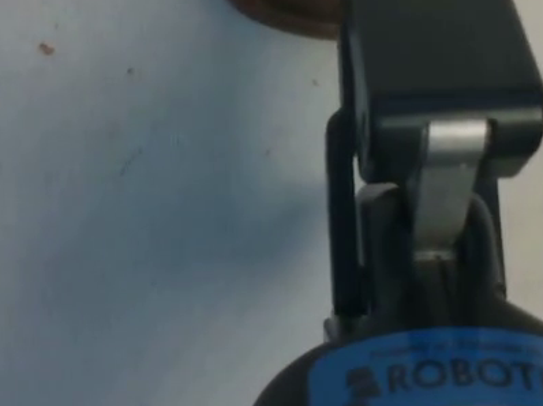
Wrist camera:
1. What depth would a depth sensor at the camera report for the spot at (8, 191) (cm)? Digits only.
29.8
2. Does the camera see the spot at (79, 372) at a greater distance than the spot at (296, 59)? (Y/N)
Y
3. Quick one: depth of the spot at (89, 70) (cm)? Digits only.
27.1
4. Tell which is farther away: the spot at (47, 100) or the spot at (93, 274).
spot at (93, 274)
